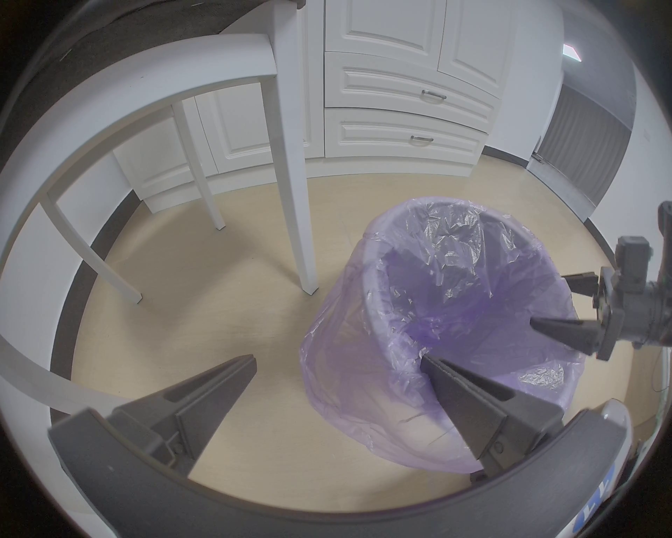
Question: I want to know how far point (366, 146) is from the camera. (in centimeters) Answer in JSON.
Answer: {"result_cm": 60.5}

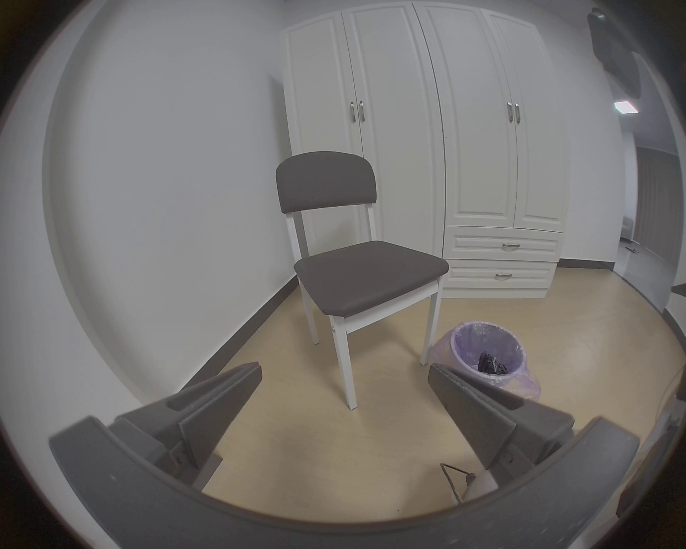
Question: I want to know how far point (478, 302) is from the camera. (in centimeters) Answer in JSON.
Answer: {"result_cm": 96.3}

